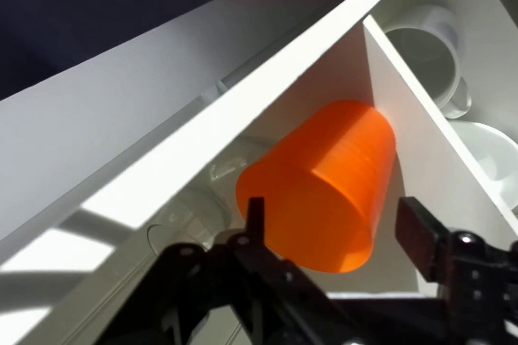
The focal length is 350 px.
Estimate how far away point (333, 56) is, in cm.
20.7
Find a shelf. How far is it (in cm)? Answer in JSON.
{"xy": [437, 168], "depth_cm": 22.0}
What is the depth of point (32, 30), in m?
2.098
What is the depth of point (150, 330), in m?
0.083
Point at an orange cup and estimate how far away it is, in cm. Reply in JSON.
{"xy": [341, 158], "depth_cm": 16.9}
